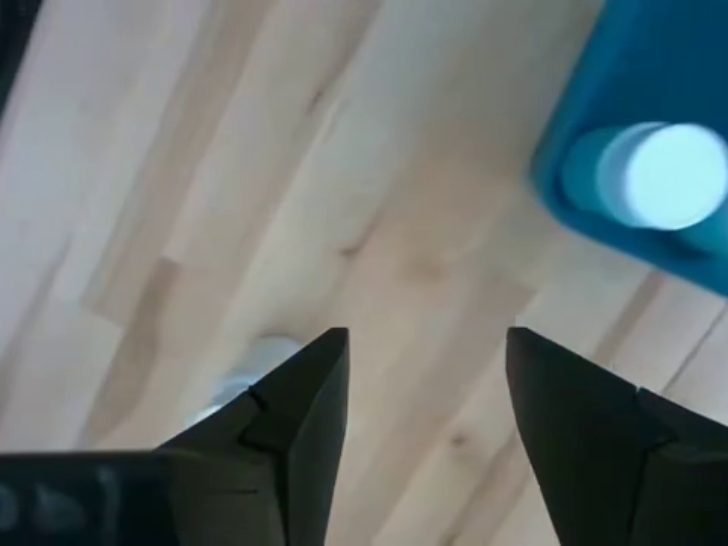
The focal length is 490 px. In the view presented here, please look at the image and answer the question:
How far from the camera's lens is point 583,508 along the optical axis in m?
0.07

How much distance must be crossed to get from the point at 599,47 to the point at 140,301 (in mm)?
259

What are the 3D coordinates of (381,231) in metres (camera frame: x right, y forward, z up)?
(0.009, 0.246, 0.021)

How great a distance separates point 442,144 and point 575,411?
18.0 centimetres

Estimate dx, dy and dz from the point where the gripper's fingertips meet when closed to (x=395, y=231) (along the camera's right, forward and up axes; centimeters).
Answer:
(-0.1, 13.7, 3.8)

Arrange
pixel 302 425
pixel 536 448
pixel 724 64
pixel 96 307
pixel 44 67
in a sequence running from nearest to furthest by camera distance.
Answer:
pixel 302 425 < pixel 536 448 < pixel 724 64 < pixel 44 67 < pixel 96 307

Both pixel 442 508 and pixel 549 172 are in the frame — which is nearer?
pixel 549 172

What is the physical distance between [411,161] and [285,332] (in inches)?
4.33

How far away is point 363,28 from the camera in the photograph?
0.738 ft

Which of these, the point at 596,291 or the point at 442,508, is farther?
the point at 442,508

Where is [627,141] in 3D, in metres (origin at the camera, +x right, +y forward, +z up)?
(0.094, 0.168, 0.047)

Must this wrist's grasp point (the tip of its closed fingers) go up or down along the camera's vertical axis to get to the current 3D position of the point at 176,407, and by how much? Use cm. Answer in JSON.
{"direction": "down", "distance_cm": 5.7}

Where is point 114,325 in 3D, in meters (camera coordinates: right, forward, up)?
(-0.134, 0.271, -0.028)

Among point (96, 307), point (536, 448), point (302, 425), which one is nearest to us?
point (302, 425)

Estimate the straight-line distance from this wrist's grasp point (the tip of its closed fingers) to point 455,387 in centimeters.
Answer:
16.2

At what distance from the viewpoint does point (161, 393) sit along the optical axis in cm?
27.8

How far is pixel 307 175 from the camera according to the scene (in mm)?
243

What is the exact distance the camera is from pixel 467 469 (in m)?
0.27

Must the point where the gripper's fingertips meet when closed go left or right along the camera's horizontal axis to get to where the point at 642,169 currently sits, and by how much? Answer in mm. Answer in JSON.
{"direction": "right", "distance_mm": 78}

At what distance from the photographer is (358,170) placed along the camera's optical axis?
240 mm

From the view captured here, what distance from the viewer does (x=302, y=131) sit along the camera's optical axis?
0.782ft

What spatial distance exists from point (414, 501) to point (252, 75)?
0.795ft

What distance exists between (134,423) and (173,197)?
5.18 inches

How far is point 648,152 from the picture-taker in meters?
0.16

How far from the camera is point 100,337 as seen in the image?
0.27m

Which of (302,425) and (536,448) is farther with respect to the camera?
(536,448)

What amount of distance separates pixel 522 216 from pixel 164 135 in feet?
0.59
